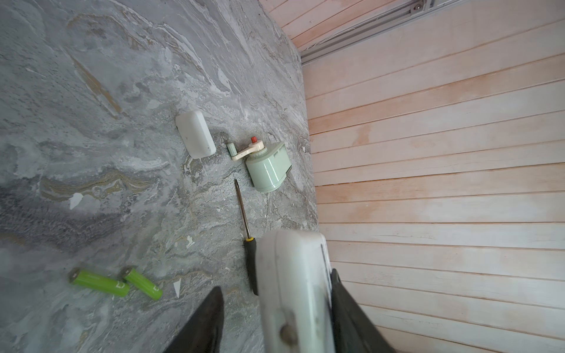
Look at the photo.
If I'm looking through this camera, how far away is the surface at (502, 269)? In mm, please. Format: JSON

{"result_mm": 548}

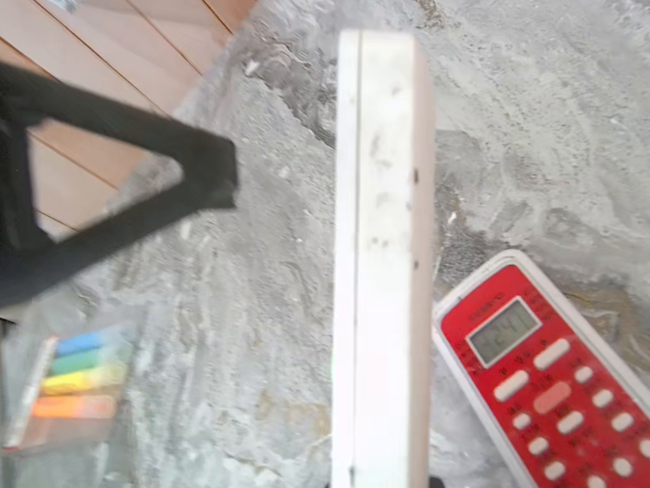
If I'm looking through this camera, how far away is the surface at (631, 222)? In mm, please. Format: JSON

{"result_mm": 167}

